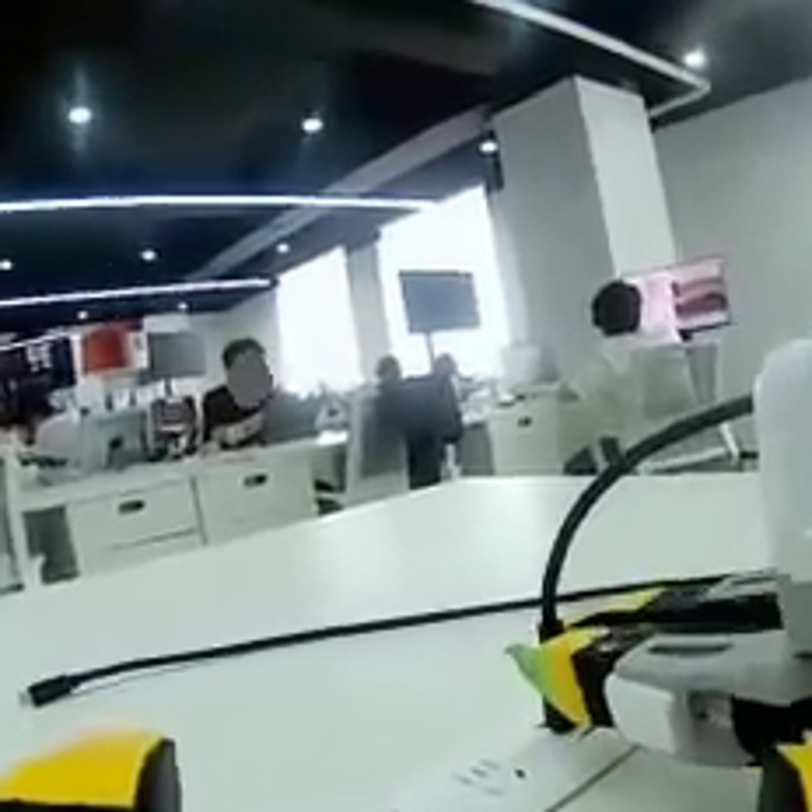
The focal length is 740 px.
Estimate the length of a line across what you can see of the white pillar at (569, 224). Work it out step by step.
Real size ≈ 108.3 cm
Edges: (502, 239), (666, 204)
Size in pixels = sqrt((666 - 502)^2 + (239 - 204)^2) = 168 px
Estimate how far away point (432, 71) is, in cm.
425.5
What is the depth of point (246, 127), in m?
4.50
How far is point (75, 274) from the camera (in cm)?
560.1
